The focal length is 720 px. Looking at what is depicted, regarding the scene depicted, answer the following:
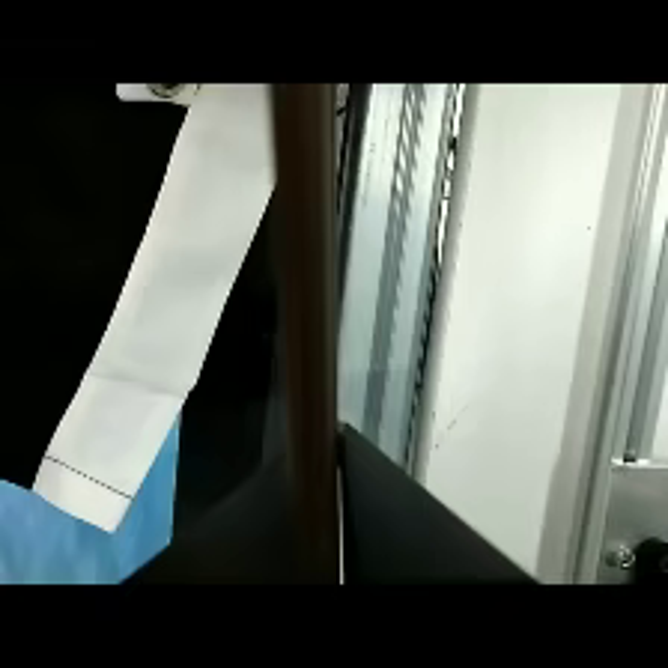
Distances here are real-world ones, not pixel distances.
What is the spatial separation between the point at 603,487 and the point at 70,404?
0.773 feet

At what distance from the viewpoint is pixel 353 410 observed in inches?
11.83

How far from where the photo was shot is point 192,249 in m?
0.270

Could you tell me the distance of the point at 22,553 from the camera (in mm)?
284

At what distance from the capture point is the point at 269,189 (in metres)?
0.271

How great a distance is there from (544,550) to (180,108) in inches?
9.74

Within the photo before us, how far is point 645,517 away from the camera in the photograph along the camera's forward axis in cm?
33.4

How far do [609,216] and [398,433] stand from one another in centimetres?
12.8

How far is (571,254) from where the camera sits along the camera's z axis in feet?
0.987

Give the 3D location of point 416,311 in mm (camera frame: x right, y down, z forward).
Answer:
(43, -14, 297)

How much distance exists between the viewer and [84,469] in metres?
0.276

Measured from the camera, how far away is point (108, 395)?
0.275m

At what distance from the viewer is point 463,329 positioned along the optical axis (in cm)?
30.0

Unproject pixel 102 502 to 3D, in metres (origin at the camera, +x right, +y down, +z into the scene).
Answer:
(-0.080, 0.061, 0.277)

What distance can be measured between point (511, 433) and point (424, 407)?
0.042 metres

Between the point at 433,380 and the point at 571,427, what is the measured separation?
0.226 ft

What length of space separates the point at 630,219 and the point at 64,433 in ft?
0.805

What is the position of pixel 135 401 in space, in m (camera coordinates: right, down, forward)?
(-0.068, 0.021, 0.277)
